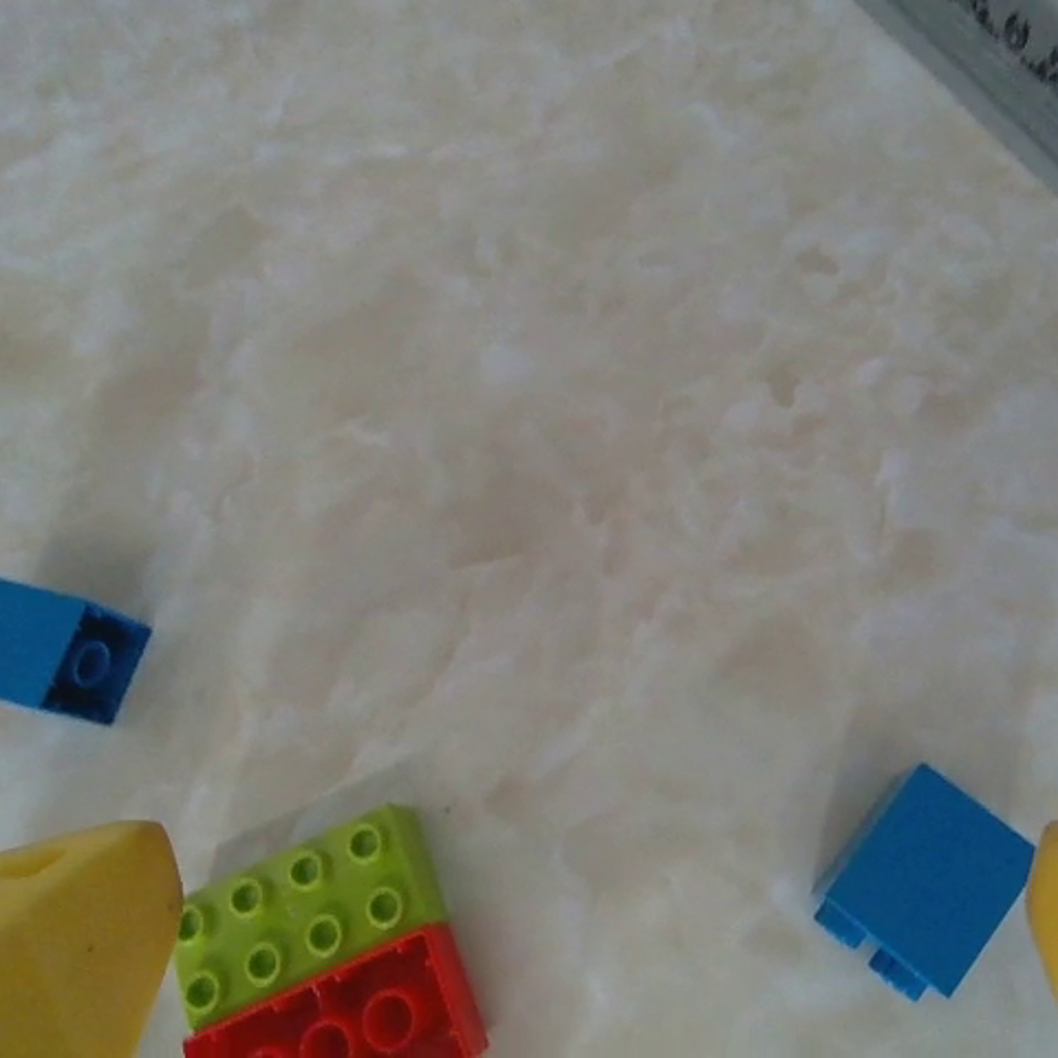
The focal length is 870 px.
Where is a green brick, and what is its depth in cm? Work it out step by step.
Location: (270, 926)
Edge pixels: (177, 969), (429, 856)
Apparent span = sqrt((429 - 177)^2 + (969 - 856)^2) = 276 px
Actual span ≈ 6.5 cm
Distance = focal length * actual span / apparent span = 870 * 6.5 / 276 = 20.5 cm
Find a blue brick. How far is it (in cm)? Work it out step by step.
Location: (23, 644)
Edge pixels: (23, 703), (54, 593)
Apparent span = sqrt((54 - 23)^2 + (703 - 593)^2) = 114 px
Actual span ≈ 3.1 cm
Distance = focal length * actual span / apparent span = 870 * 3.1 / 114 = 23.7 cm
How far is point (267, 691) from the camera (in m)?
0.256
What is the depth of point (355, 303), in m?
0.303
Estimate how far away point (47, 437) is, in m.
0.298
